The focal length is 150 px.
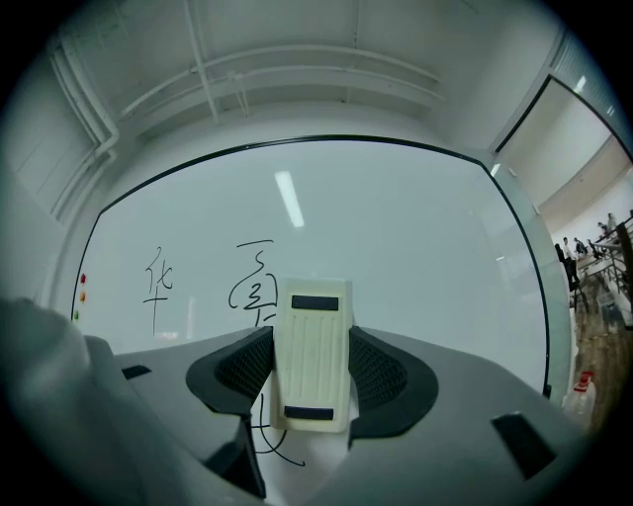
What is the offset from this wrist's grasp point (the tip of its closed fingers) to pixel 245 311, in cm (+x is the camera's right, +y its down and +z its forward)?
(-5.0, -0.3, 0.6)

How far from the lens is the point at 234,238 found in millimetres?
139

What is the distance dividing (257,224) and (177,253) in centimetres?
10.3

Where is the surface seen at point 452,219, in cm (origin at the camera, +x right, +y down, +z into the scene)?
(17.1, -4.0, 14.4)

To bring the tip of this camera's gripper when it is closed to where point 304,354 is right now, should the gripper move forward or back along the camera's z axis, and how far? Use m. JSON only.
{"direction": "back", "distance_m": 0.022}

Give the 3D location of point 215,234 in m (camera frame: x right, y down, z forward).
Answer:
(-0.107, -0.018, 0.142)

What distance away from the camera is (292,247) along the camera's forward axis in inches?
5.27

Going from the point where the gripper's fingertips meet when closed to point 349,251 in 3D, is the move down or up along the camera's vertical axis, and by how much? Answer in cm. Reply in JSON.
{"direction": "up", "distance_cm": 5.3}

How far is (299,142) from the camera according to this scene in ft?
0.67

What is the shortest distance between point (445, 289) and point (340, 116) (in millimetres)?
1528

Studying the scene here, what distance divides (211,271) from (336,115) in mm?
1544

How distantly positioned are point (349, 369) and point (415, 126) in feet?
6.59

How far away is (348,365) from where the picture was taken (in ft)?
0.27

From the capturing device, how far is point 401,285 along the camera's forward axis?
0.12 meters

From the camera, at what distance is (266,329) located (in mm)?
88

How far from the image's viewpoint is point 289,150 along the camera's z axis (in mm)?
195

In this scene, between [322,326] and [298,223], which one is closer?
[322,326]

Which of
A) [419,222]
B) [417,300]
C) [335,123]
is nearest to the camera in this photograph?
[417,300]

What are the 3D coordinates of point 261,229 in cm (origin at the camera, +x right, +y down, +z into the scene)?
(-5.3, -2.2, 14.2)

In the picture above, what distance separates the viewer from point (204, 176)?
18.4cm

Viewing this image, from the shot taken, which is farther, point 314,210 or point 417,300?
point 314,210

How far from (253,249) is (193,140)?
1509mm

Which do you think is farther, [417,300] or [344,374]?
[417,300]

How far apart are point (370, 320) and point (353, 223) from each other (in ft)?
0.29

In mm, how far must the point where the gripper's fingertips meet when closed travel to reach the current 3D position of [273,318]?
26

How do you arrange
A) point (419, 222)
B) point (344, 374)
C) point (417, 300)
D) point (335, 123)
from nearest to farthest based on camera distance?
point (344, 374)
point (417, 300)
point (419, 222)
point (335, 123)

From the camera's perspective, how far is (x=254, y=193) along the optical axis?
0.533 feet
